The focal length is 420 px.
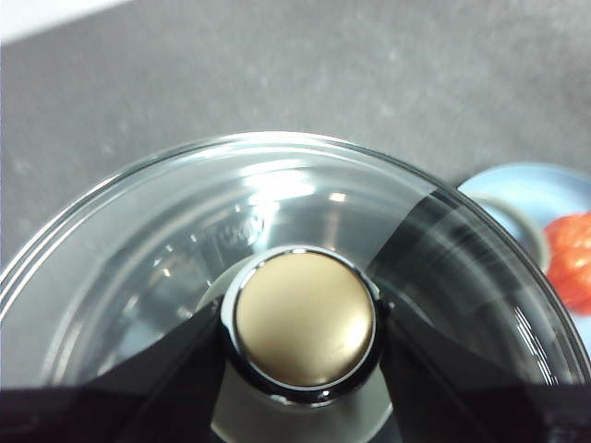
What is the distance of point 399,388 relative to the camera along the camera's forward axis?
0.340 ft

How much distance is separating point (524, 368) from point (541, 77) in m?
0.421

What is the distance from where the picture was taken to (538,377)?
15.7 centimetres

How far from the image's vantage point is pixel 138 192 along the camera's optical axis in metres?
0.178

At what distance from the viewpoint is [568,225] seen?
314 millimetres

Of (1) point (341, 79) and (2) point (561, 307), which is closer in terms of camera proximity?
(2) point (561, 307)

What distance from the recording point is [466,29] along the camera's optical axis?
0.513 metres

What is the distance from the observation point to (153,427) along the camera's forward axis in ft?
0.249

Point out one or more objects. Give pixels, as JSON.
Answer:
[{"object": "glass lid", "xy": [166, 267]}]

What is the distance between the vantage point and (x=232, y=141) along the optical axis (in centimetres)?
18.6

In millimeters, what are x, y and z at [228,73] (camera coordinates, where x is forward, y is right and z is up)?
(474, -83, 168)

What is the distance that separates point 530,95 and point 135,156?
420mm

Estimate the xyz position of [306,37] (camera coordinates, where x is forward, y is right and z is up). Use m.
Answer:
(0.506, 0.004, 0.223)

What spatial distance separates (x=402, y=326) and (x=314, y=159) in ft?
0.343

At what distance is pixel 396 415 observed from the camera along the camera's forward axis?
107 mm

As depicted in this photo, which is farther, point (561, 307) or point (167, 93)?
point (167, 93)

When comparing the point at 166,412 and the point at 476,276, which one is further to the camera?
the point at 476,276

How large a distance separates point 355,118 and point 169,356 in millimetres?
385
